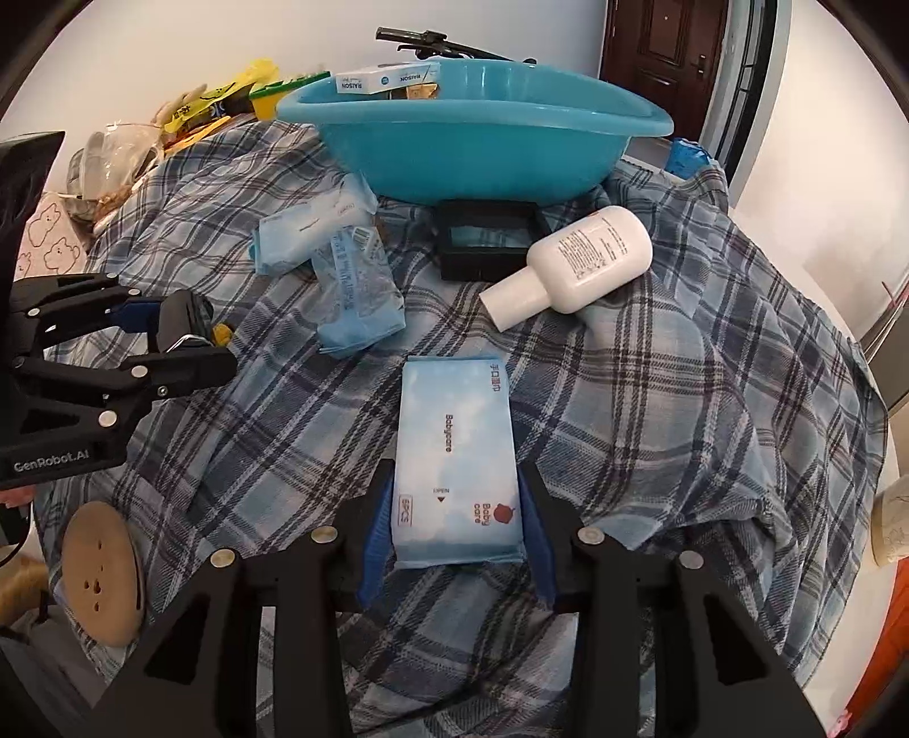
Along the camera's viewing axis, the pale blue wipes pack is 11.1 cm out.
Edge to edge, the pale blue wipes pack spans 3.8 cm.
